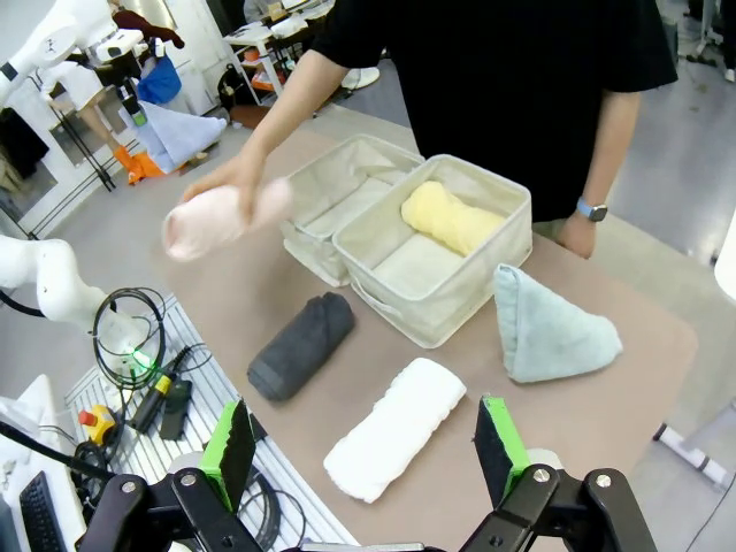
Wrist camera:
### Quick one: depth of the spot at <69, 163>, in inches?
132.4 in

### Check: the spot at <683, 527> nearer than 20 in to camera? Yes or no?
no

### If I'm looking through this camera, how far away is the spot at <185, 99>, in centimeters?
289.2 cm

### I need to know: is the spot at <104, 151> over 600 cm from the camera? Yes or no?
no

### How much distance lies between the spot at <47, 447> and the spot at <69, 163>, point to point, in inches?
161.6 in

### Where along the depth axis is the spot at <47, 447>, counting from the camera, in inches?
19.7 in

